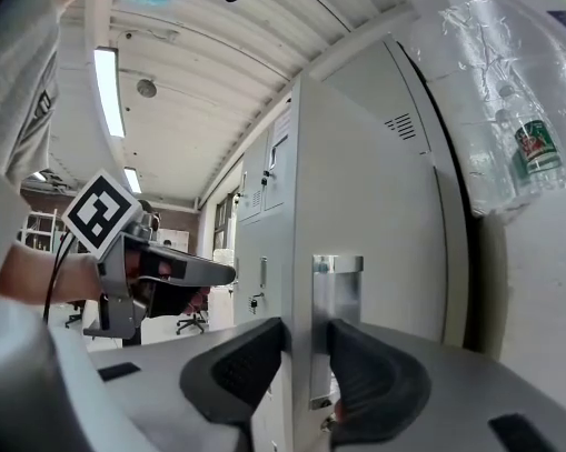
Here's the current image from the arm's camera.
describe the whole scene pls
Grey metal lockers with locks and keys fill the middle of an indoor room, with two black gripper fingers in the foreground. On the left a second gripper device carries a black and white marker, with office chairs and shelves behind it. Long ceiling lights run overhead, and a clear plastic bottle with a green and red label is at the upper right.
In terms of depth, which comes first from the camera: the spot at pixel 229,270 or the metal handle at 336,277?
metal handle at 336,277
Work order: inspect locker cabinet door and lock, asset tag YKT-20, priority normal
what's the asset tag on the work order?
YKT-20
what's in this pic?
A wrist or hand-held gripper camera view of black gripper fingers in front of a grey metal locker cabinet, with another gripper device on the left.
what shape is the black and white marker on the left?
Square, tilted like a diamond
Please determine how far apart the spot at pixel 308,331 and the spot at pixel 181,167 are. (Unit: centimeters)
363.0
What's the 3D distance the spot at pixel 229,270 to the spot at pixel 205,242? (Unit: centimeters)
403.1
